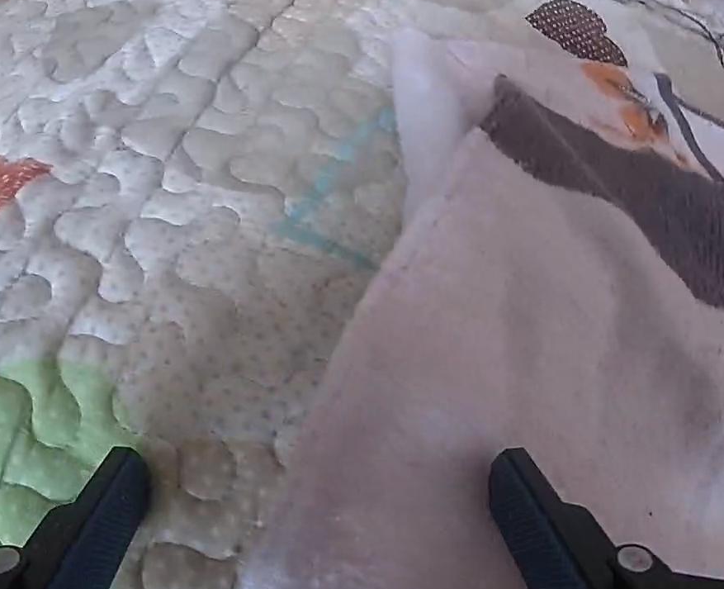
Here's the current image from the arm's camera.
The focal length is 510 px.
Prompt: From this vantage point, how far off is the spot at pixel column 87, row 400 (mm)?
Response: That's 117 mm.

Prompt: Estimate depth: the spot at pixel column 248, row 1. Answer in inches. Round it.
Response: It's about 9 in away.

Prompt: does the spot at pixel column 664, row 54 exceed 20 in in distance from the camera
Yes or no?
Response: No.

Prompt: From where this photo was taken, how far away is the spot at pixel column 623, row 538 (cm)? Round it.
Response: Somewhere near 11 cm.

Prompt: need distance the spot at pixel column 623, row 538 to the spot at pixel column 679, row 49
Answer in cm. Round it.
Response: I'd say 36 cm.

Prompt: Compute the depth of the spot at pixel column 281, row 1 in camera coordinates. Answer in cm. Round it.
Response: The spot at pixel column 281, row 1 sits about 23 cm away.

